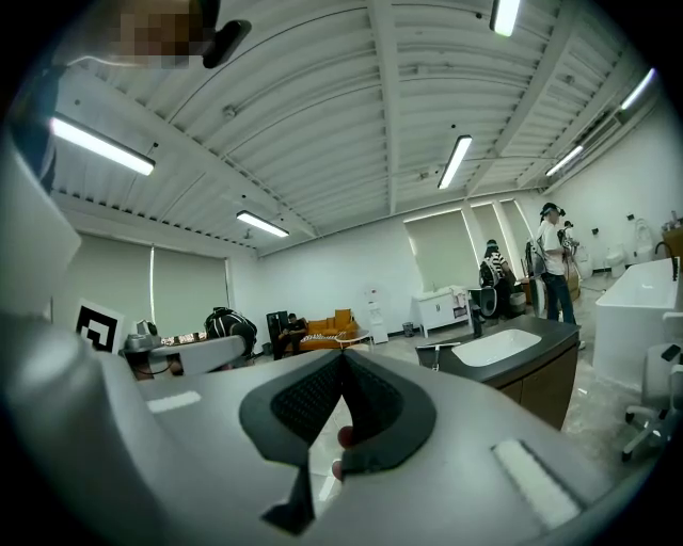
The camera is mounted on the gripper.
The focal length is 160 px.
Question: Depth reading at the spot at pixel 258,186? No need to be exact. Reply in plain English.
Answer: 1.9 metres or so.

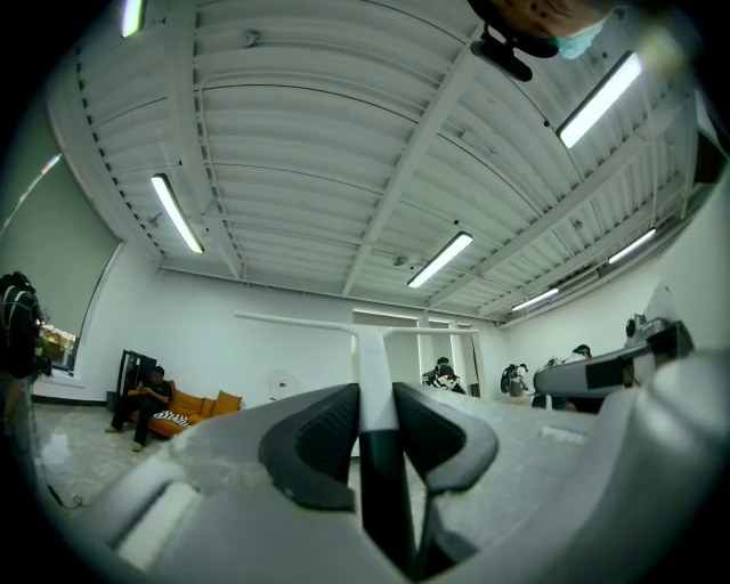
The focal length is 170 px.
Question: Depth reading at the spot at pixel 266,340? No need to be exact. Reply in plain English.
Answer: 2.4 metres or so.

